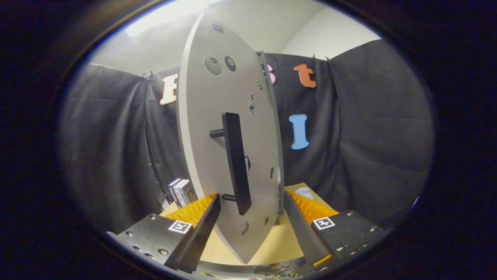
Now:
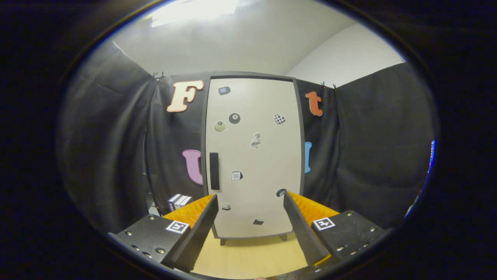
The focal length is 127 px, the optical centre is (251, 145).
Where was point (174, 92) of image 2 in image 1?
[164, 86]
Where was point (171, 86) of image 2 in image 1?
[160, 81]
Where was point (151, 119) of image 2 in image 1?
[148, 114]
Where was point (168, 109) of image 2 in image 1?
[161, 102]
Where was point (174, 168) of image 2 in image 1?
[174, 155]
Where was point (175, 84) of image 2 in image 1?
[164, 79]
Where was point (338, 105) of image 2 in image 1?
[334, 75]
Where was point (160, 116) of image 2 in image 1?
[155, 109]
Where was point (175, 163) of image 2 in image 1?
[175, 149]
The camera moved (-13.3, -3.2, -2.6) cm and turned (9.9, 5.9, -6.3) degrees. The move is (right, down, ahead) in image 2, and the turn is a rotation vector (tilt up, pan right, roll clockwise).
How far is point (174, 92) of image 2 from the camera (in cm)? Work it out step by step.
Same point in image 1: (164, 86)
Lens distortion: too large to triangulate
Depth ≈ 75.4 cm
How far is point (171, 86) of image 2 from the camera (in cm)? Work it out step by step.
Same point in image 1: (160, 81)
Lens distortion: too large to triangulate
Depth ≈ 75.1 cm
